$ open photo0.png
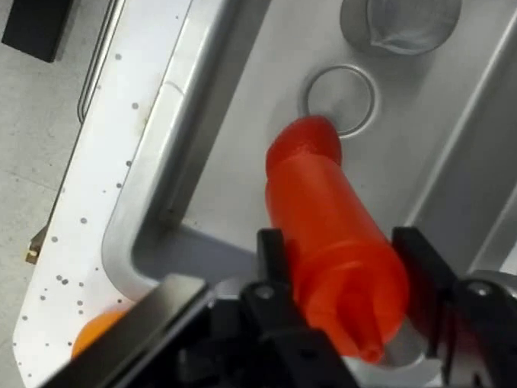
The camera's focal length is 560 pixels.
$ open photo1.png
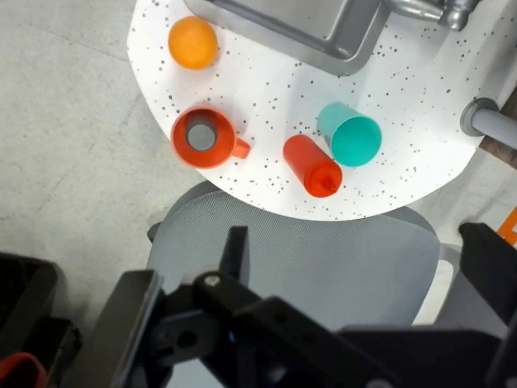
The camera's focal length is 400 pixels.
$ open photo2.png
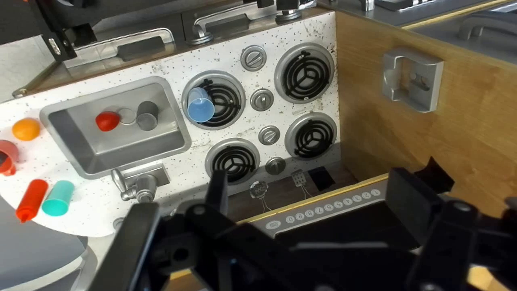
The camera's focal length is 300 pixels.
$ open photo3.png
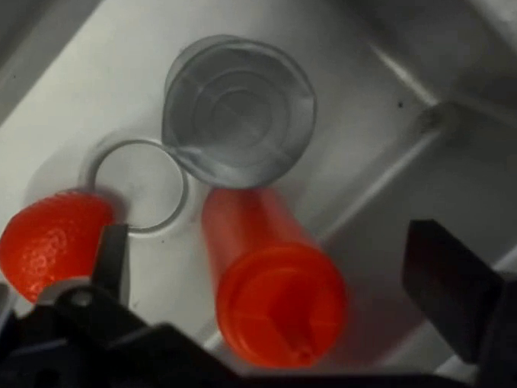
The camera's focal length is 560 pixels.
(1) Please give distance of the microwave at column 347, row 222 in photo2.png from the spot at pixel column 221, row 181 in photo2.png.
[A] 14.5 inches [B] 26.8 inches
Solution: [A] 14.5 inches
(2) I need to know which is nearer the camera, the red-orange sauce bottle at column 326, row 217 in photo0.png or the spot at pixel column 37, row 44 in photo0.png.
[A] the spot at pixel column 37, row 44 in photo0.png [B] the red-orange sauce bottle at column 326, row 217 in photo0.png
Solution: [B] the red-orange sauce bottle at column 326, row 217 in photo0.png
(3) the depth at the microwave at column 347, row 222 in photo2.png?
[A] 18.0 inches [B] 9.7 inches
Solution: [A] 18.0 inches
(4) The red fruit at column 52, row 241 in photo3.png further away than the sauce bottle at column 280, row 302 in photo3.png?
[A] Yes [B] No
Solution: [A] Yes
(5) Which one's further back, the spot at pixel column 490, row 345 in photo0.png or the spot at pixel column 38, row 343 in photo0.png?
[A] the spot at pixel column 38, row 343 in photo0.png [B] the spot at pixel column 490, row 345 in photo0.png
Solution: [A] the spot at pixel column 38, row 343 in photo0.png
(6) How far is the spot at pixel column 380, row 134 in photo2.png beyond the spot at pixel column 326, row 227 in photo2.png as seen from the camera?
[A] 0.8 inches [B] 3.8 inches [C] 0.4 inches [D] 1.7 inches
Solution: [B] 3.8 inches
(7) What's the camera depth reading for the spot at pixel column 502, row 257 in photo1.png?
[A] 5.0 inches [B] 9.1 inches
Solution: [A] 5.0 inches
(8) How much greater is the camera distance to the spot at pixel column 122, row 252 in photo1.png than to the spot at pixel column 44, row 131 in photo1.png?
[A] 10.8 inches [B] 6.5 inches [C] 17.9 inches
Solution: [B] 6.5 inches
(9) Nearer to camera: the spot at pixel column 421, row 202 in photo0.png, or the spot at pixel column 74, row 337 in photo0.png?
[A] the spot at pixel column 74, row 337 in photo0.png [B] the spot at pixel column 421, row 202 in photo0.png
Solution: [A] the spot at pixel column 74, row 337 in photo0.png
